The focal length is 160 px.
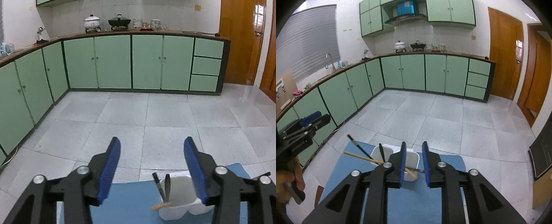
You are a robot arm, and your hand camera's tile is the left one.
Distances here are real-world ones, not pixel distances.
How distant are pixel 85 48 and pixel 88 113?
838mm

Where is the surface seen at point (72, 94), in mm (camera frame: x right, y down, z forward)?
(-934, -240, 2073)

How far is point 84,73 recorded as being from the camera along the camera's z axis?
1.997 metres

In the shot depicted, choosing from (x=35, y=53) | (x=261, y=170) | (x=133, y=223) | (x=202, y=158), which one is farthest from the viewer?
(x=35, y=53)

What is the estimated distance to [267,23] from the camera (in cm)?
158.7

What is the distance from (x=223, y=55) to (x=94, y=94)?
176.0cm

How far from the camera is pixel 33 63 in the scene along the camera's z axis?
1304mm

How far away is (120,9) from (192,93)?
1.608m

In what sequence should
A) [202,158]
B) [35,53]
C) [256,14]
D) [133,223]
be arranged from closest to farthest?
[202,158]
[133,223]
[35,53]
[256,14]

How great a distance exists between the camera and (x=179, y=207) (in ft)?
0.838

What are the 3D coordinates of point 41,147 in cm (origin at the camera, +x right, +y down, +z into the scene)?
(-88.8, 33.0, 120.8)

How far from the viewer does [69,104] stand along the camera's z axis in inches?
72.26

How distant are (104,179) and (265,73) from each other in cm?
303.9

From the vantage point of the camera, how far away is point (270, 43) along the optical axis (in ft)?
5.564

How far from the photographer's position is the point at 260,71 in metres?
2.087

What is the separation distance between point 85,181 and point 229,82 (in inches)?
112.16

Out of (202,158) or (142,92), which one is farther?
(142,92)

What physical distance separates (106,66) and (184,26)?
1.278m

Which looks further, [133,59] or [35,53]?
[133,59]

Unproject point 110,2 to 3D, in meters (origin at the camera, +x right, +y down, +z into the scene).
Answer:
(-0.441, -1.610, 1.879)

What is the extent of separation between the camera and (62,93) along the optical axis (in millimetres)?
1943

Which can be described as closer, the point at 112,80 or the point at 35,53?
the point at 35,53

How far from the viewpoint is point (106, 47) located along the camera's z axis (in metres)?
1.767
